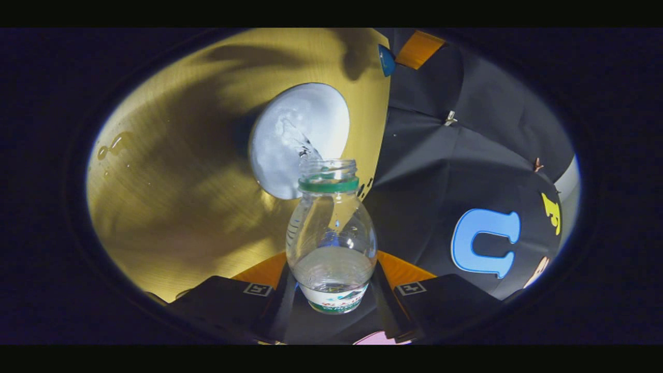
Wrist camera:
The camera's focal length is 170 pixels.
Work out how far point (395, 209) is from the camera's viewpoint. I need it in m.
0.521 meters
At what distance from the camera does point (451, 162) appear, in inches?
18.3 inches
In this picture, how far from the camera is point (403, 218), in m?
0.497 meters
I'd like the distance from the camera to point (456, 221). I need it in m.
0.401 meters
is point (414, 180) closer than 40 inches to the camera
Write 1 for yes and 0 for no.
1
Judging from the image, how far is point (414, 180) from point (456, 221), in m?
0.218 meters
